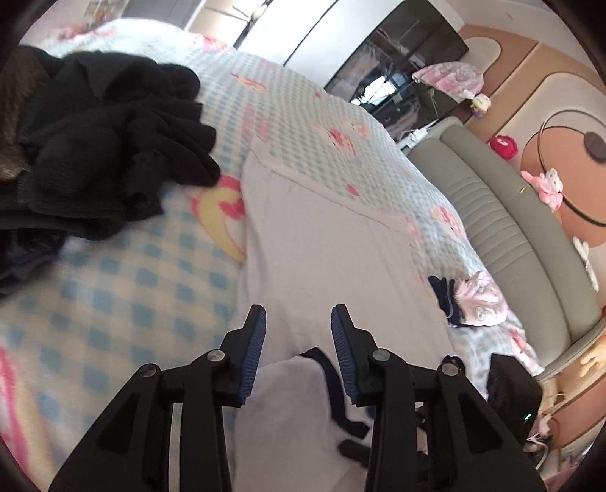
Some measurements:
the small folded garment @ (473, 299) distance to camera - 45 cm.
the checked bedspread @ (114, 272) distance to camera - 13 cm.
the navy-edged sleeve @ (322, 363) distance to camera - 16 cm.
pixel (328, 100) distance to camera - 86 cm.
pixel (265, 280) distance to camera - 22 cm.
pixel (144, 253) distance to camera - 15 cm.
